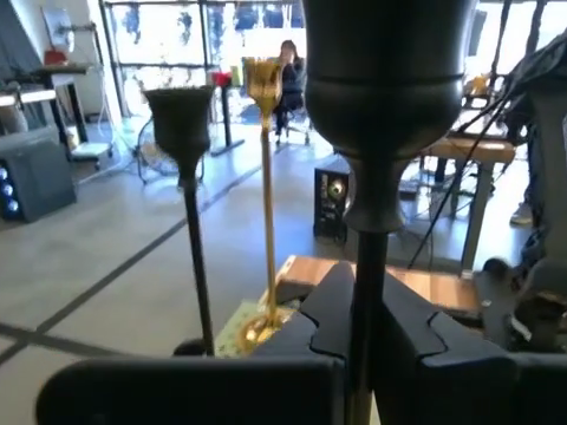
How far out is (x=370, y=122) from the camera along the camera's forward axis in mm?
67

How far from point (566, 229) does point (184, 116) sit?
1.513ft

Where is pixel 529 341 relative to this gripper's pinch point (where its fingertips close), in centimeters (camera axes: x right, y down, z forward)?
(30.5, 15.2, 36.4)

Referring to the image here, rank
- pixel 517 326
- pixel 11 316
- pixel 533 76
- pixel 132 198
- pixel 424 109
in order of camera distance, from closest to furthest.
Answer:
pixel 424 109 < pixel 533 76 < pixel 517 326 < pixel 11 316 < pixel 132 198

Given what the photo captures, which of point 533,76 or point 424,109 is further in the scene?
point 533,76

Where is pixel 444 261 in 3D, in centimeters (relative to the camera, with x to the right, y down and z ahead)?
(98.2, 29.9, 223.7)

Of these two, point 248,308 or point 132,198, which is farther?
point 132,198

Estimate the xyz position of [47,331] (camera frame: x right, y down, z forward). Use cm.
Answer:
(-107.6, 54.7, 185.6)

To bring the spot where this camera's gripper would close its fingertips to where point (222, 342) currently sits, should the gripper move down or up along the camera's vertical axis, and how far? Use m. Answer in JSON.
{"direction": "down", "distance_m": 0.099}

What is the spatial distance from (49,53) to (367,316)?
4.905 meters

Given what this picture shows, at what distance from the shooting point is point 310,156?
4331 millimetres

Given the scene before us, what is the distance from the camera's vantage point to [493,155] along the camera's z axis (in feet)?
4.851

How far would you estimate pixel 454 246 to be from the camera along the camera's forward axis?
239.8 centimetres

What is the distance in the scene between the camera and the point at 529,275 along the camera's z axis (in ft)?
1.456

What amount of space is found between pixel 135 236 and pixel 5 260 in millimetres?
730

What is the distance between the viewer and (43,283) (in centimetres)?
223.0

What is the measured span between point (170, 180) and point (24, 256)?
1.471 meters

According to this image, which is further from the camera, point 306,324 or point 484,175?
point 484,175

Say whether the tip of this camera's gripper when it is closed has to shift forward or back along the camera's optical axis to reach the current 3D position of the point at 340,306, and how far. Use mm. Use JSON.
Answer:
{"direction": "back", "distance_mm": 32}

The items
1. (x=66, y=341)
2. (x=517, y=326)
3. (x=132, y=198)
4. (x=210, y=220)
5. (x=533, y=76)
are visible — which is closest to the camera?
(x=533, y=76)

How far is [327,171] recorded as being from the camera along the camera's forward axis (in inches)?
93.72

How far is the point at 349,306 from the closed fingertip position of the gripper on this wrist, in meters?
0.032

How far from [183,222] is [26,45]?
2583 mm

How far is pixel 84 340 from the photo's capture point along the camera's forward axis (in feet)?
5.840

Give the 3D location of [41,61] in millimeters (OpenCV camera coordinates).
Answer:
(-2431, -1525, 4127)

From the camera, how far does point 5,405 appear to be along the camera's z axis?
1486 mm

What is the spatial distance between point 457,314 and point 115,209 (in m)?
3.074
